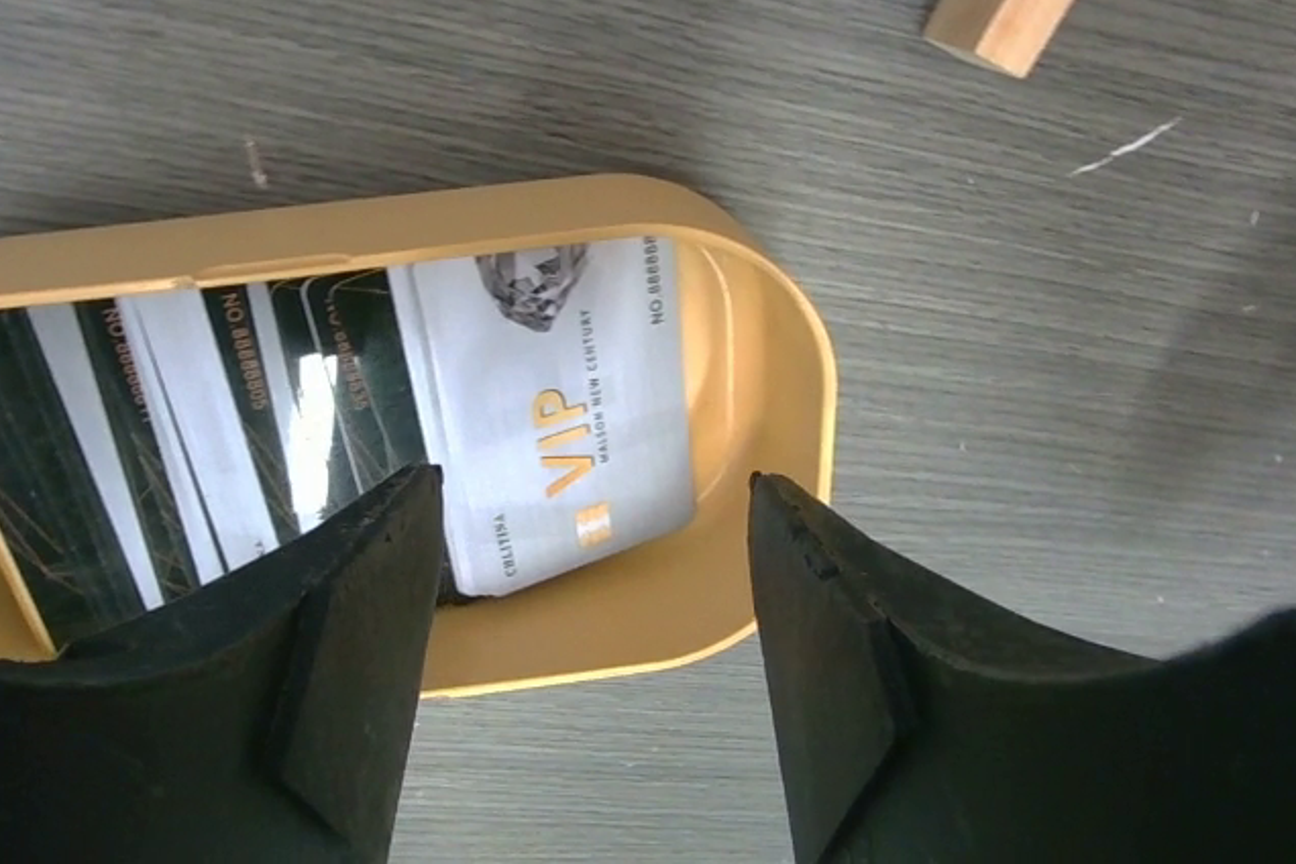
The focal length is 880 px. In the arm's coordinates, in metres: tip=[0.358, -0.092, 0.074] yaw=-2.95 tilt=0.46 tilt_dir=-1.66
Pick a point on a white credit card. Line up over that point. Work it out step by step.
White credit card: pixel (538, 329)
Going straight down, the gripper lands at: (568, 386)
Offset right in the image ≈ -0.006 m
Offset up in the image ≈ 0.013 m
Image right, in the arm's axes = (cos(yaw), sin(yaw)) = (cos(-2.95), sin(-2.95)) = (-0.982, -0.190)
Image up, in the arm's axes = (-sin(yaw), cos(yaw)) = (0.190, -0.982)
Move = offset right × image right + offset up × image up = -0.006 × (-0.982, -0.190) + 0.013 × (0.190, -0.982) = (0.008, -0.012) m
Goal = tip + move = (0.358, -0.092) + (0.008, -0.012) = (0.366, -0.104) m
Distance to move = √(0.008² + (-0.012)²) = 0.014 m
Lined up to begin with (within 0.02 m)? 0.014 < 0.02, so yes
